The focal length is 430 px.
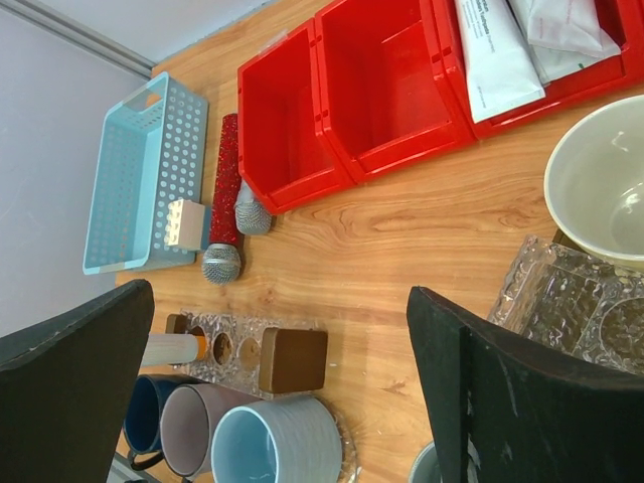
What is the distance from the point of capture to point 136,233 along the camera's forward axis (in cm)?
75.7

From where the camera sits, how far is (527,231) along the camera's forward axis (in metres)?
0.36

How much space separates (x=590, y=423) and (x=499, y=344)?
1.30 inches

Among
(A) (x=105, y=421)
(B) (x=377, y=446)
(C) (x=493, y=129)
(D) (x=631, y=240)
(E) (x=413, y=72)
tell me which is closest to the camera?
(A) (x=105, y=421)

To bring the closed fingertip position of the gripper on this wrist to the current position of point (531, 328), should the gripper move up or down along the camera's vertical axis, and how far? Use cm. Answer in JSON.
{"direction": "down", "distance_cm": 3.1}

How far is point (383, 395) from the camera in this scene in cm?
40.9

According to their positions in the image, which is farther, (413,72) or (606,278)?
(413,72)

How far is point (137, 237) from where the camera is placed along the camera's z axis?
75.1cm

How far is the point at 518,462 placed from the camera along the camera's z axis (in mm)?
76

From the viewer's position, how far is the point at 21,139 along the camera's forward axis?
2.319ft

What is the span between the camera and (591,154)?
0.793 feet

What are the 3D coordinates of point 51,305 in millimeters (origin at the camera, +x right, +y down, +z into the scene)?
(-483, 114, 739)

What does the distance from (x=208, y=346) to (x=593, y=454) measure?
18.00 inches

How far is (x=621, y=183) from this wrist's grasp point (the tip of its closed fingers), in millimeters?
244

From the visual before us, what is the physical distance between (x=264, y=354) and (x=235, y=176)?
25.9 cm

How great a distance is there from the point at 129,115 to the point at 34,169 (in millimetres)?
191

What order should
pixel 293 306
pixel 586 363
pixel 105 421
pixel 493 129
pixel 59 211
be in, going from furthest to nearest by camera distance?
pixel 59 211 → pixel 293 306 → pixel 493 129 → pixel 105 421 → pixel 586 363

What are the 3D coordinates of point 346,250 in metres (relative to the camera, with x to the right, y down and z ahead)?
(0.026, 0.009, 0.468)

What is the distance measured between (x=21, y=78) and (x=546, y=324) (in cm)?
85.7

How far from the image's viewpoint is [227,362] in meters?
0.46

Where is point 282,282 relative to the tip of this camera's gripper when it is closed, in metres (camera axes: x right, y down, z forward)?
(-0.033, 0.032, 0.369)

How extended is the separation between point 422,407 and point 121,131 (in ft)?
2.26

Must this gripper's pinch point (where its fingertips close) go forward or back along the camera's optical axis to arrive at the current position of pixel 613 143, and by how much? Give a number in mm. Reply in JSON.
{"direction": "forward", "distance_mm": 89}

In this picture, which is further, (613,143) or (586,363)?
(613,143)

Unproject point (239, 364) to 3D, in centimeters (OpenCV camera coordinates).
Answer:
(-8.6, 12.8, 44.4)

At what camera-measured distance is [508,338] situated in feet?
0.32
